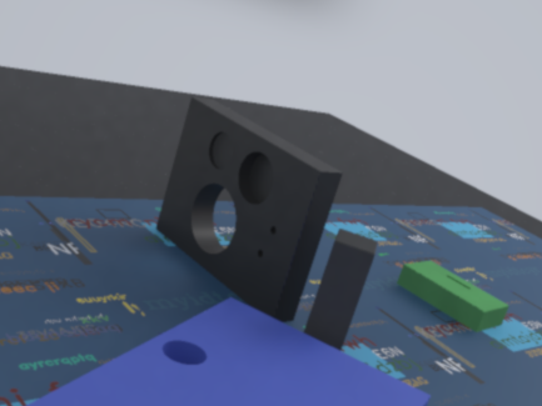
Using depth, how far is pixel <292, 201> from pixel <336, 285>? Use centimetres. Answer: 6
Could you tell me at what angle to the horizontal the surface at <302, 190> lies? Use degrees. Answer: 90
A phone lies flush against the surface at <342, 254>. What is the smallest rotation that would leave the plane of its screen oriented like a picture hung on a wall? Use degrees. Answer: 0
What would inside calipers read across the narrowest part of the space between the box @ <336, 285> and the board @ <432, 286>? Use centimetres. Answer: 14
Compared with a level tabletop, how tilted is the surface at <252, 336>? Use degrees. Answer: 0
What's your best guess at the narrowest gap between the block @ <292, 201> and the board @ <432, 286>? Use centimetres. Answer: 15
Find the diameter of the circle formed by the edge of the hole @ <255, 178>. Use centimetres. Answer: 4
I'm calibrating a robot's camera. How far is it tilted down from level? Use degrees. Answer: 17
